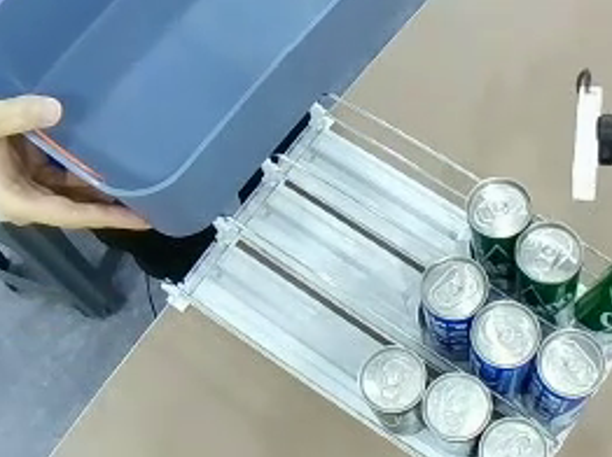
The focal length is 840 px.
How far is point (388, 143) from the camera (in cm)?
81.6
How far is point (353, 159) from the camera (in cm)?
81.1
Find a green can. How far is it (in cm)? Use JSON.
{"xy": [550, 250], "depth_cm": 62.5}
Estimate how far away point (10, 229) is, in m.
1.388
